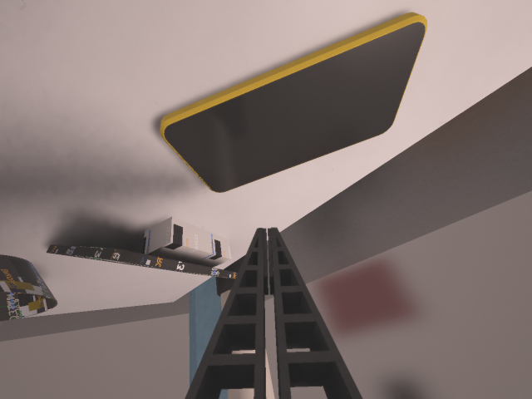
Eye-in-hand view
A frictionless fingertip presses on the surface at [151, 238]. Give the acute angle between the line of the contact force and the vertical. around 90°
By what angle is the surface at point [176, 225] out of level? around 90°
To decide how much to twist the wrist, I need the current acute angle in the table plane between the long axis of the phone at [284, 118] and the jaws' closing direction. around 14°
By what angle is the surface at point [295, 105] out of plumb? around 90°
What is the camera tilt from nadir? around 57°
